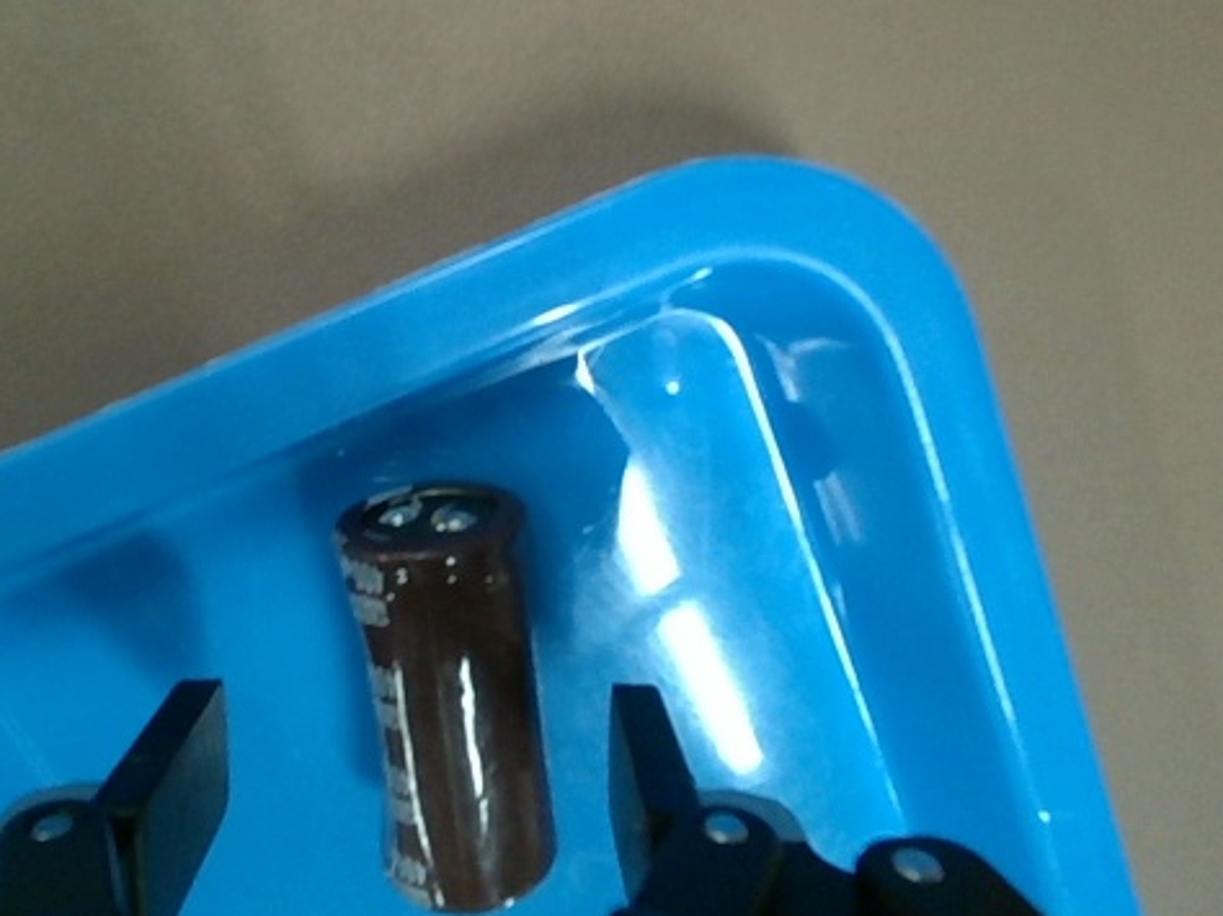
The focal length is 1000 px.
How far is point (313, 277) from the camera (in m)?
0.159
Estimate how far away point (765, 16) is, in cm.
15.7
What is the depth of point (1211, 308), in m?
0.176
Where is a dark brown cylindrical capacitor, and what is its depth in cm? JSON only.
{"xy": [427, 550], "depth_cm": 14.0}
